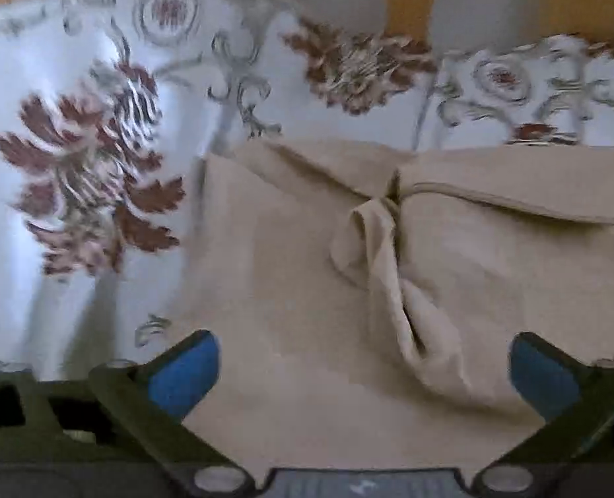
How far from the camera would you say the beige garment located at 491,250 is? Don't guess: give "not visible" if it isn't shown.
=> 0.258 m.
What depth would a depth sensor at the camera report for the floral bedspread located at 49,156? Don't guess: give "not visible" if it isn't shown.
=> 0.278 m.
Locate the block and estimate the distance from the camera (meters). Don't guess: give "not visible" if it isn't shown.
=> not visible
